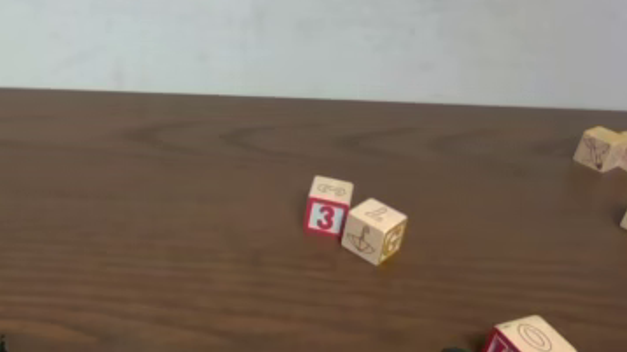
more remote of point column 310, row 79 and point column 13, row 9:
point column 310, row 79
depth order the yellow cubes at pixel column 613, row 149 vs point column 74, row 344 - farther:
yellow cubes at pixel column 613, row 149
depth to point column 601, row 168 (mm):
571
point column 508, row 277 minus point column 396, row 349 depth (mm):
76
